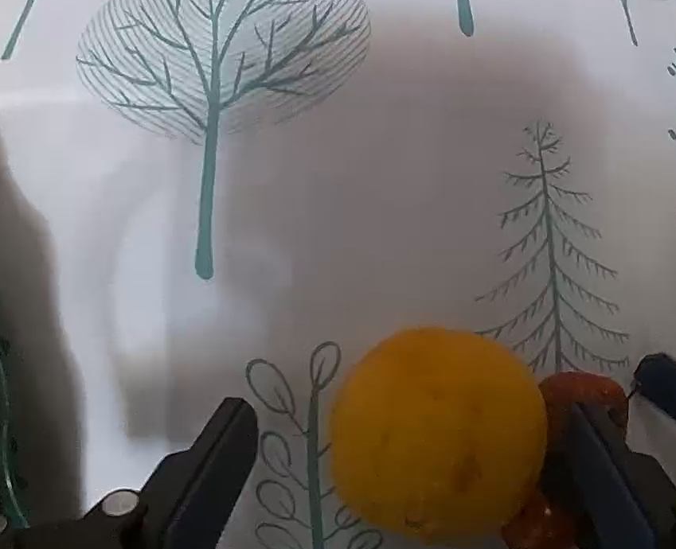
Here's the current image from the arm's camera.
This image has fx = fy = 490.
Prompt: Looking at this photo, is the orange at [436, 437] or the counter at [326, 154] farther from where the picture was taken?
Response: the counter

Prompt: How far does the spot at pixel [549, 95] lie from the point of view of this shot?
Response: 163 millimeters

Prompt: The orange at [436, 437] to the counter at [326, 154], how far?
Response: 91 millimeters

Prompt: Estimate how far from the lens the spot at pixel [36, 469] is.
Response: 117 millimeters

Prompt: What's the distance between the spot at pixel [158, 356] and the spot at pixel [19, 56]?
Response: 118 millimeters

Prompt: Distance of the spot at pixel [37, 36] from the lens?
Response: 136 millimeters

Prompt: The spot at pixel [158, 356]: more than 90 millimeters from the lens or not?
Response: yes

